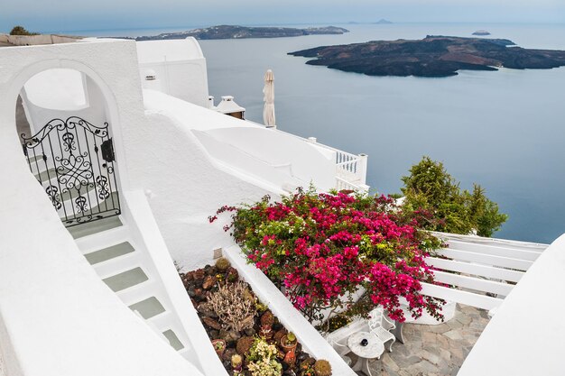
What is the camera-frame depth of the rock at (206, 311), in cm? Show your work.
Opposite edges: (196, 307), (216, 316)
Actual size across the line of sight ≈ 37.1 cm
Apparent size = √((216 − 196)² + (316 − 307)²) = 22 px
Focal length ≈ 380 px
Depth = focal length × actual size / apparent size = 380 × 37.1 / 22 = 640.8 cm
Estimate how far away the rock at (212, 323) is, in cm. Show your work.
Opposite edges: (200, 319), (221, 326)
Actual size across the line of sight ≈ 34.0 cm
Apparent size = √((221 − 200)² + (326 − 319)²) = 22 px
Depth = focal length × actual size / apparent size = 380 × 34.0 / 22 = 587.3 cm
